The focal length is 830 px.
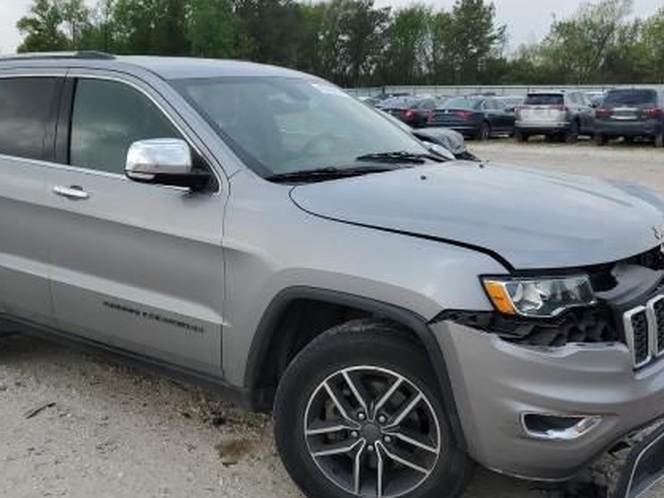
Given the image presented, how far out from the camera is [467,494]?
11.5 ft

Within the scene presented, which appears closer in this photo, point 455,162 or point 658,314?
point 658,314

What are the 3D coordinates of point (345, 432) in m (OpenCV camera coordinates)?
(0.05, 0.72, 3.23)

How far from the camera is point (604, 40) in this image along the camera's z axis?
82.3 m

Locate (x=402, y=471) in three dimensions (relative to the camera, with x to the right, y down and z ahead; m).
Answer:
(0.28, 0.87, 3.22)

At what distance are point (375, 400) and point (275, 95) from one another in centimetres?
174

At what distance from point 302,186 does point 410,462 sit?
3.86 feet

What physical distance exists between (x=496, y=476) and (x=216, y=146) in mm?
1898

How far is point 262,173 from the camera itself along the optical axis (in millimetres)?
3494

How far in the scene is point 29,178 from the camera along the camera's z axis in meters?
4.15

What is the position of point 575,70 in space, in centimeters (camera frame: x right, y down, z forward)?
(2217, -1622, 7849)

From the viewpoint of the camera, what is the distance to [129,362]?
3.93 meters

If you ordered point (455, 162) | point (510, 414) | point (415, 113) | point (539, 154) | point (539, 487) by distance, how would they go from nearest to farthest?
1. point (510, 414)
2. point (539, 487)
3. point (455, 162)
4. point (539, 154)
5. point (415, 113)

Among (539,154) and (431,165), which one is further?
(539,154)

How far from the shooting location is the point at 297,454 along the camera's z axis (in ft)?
10.7

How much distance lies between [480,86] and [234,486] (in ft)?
234

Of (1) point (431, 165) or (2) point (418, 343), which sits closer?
(2) point (418, 343)

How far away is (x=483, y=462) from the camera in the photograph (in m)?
2.92

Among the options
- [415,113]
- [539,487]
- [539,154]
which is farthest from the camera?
[415,113]

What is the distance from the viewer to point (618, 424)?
2.85 metres

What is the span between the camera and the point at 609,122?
23.3 m

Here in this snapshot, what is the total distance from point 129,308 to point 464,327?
165cm

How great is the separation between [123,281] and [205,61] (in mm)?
1330
